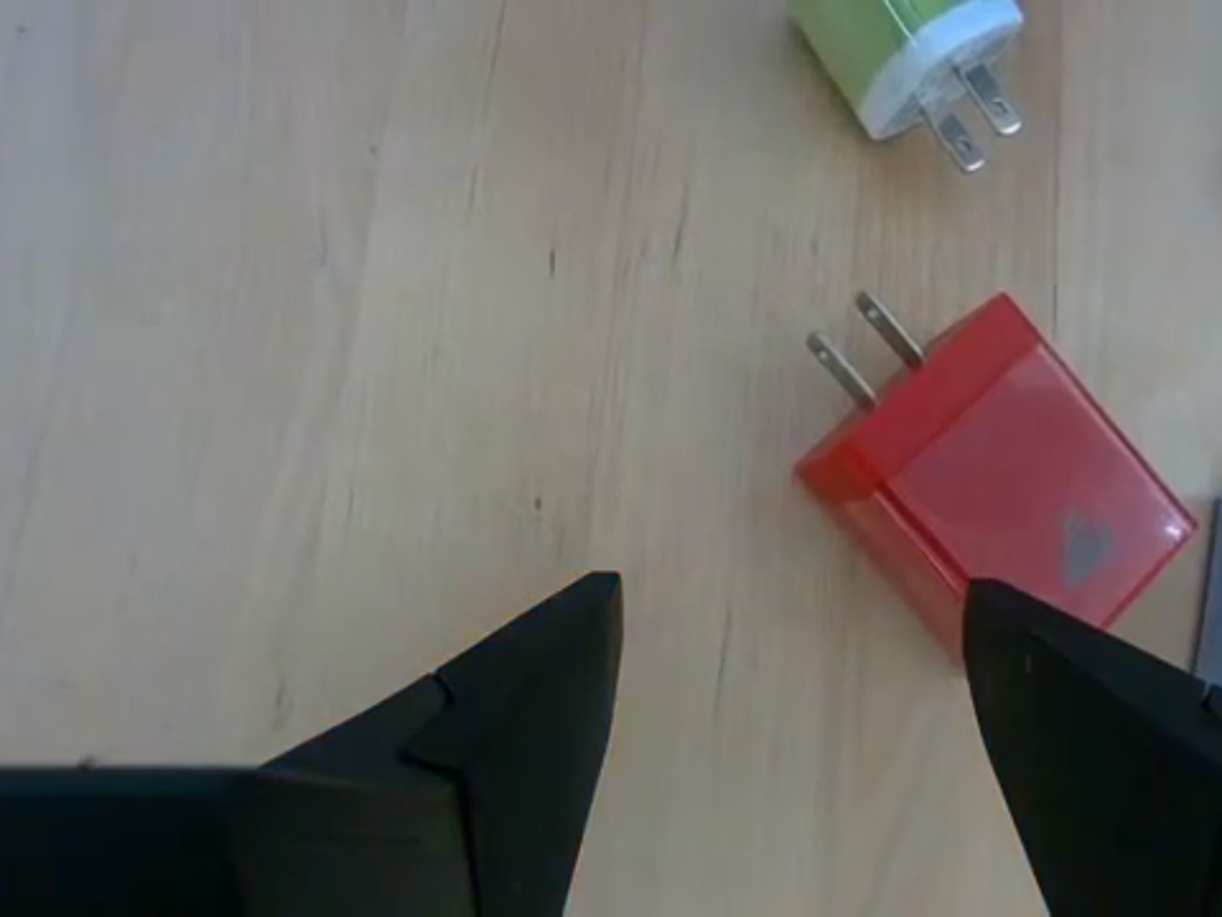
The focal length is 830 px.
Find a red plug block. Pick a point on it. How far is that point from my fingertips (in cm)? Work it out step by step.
Where the fingertips would meet: pixel (789, 611), depth ≈ 11.0 cm
Red plug block: pixel (996, 472), depth ≈ 13.8 cm
Forward = object depth − fingertip depth = 13.8 − 11.0 = 2.8 cm
Right of the fingertips ≈ 3.8 cm
Down from the fingertips ≈ -1.8 cm
Total distance = √(forward² + right² + down²) = √(2.8² + 3.8² + (-1.8)²) = 5.1 cm
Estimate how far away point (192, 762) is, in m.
0.136
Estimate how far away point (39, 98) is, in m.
0.147
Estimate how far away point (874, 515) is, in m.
0.143
